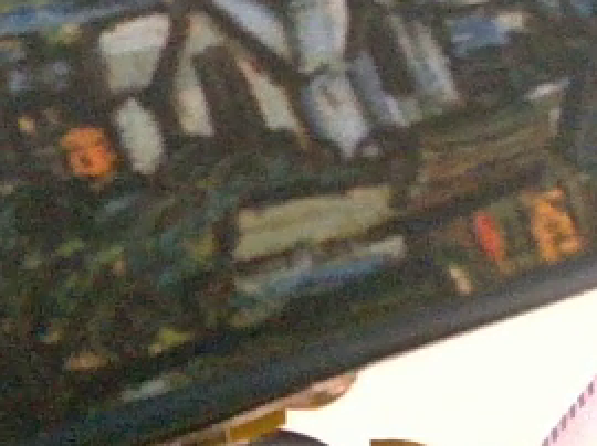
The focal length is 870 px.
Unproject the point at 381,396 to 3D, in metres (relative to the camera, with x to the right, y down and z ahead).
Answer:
(0.043, 0.092, 0.479)

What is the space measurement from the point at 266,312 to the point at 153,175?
1.1 cm

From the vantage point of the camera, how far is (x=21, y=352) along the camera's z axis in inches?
2.10

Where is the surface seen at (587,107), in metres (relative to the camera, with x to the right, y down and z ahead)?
(0.019, -0.008, 0.059)

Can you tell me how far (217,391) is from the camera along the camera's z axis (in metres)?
0.06

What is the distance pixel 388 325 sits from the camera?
56 millimetres

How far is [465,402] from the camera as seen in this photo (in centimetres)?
56.1

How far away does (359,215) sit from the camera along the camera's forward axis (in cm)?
5.6

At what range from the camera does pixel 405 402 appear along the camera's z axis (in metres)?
0.50

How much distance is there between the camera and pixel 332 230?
56mm

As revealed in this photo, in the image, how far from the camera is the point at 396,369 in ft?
1.55

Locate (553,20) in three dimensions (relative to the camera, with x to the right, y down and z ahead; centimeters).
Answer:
(1.7, -1.4, 5.9)

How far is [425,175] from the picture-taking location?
5.7 centimetres
